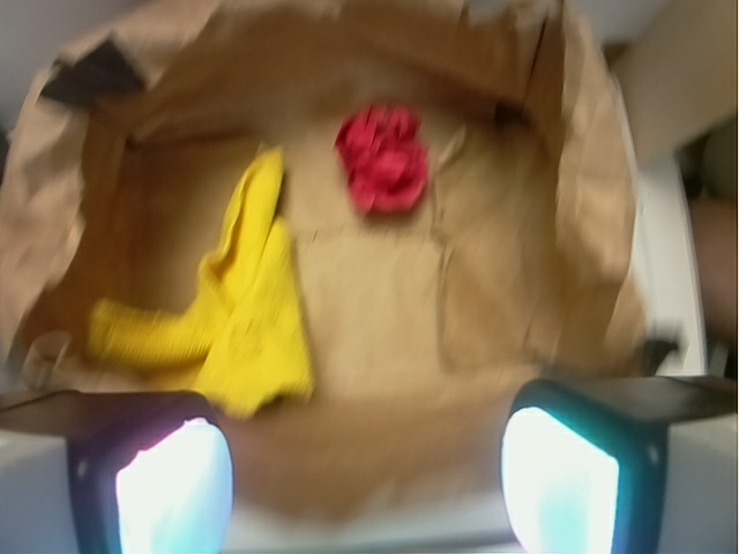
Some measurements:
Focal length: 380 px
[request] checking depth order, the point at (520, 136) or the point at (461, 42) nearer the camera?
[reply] point at (461, 42)
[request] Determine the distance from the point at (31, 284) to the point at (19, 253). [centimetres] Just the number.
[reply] 1.7
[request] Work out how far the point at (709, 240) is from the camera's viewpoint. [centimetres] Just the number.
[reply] 33.4
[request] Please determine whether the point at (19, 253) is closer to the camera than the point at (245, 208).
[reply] Yes
